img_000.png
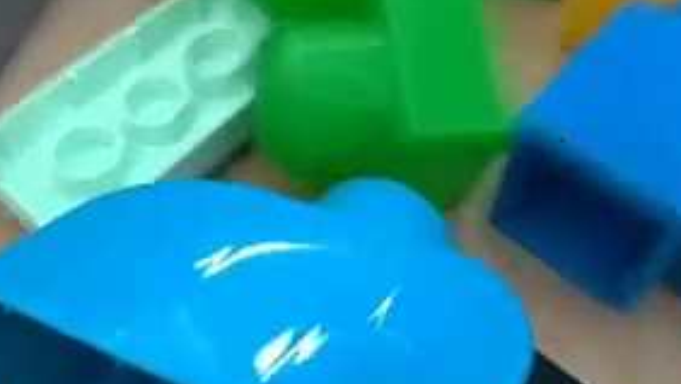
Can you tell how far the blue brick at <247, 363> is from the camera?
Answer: 7.8cm
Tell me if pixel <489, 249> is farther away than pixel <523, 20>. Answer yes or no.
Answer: no
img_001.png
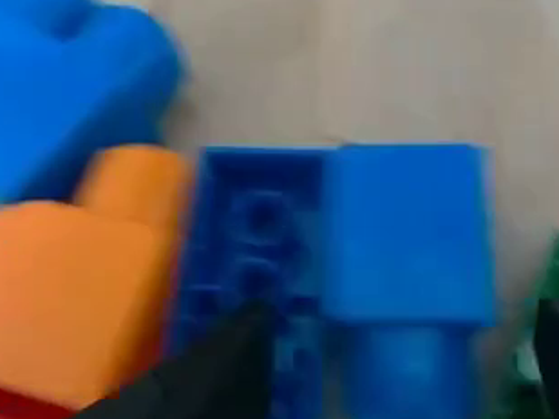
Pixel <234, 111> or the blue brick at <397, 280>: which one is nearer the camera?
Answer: the blue brick at <397, 280>
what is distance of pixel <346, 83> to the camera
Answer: 16.5cm
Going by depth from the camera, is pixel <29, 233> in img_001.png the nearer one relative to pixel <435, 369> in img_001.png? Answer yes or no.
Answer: no
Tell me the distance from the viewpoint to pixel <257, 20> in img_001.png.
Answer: 17.9cm
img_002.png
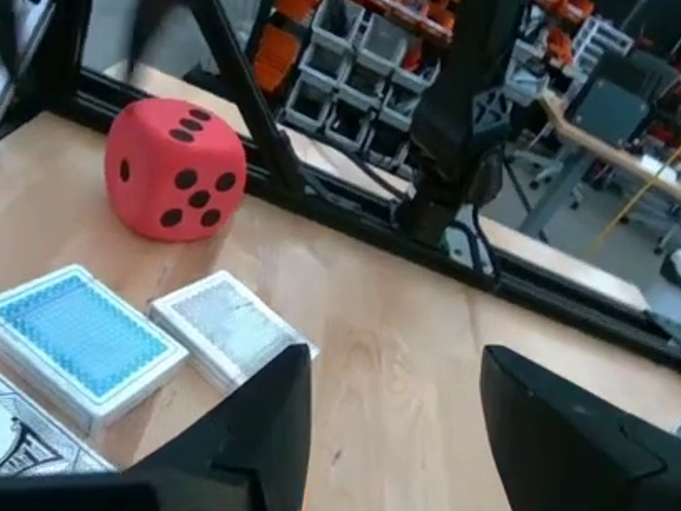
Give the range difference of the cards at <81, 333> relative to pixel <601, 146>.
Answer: -174.8cm
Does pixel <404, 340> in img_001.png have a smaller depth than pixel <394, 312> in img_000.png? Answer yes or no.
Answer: no
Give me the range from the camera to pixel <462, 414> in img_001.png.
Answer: 10.4cm
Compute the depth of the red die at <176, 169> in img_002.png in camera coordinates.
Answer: 36.5cm
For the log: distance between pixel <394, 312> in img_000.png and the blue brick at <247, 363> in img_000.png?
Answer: 1.7cm
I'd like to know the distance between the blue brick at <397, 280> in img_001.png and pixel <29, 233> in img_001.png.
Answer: 7.5cm
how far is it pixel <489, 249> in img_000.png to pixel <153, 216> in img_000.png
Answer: 6.9cm
